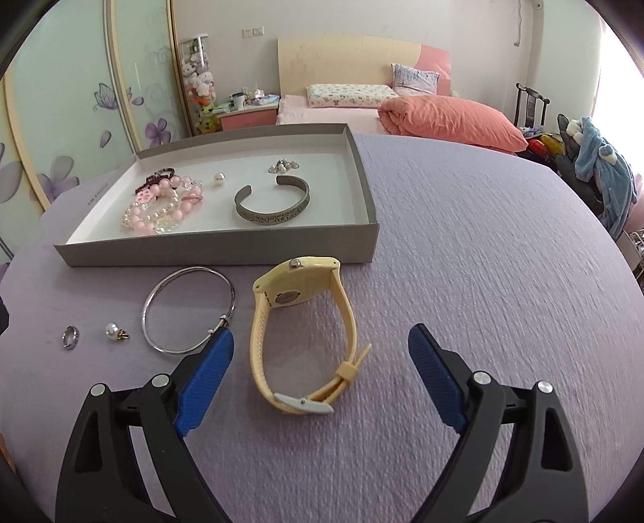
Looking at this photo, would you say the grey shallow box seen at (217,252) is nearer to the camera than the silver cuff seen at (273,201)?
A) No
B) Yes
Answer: B
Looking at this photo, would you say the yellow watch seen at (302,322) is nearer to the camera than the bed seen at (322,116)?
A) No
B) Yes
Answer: B
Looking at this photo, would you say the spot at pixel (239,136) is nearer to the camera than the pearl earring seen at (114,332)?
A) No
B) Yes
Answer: A
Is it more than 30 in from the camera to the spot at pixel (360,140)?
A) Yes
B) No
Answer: B
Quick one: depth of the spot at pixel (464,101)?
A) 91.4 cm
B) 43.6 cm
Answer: A
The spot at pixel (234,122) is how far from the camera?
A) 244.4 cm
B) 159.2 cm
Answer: B
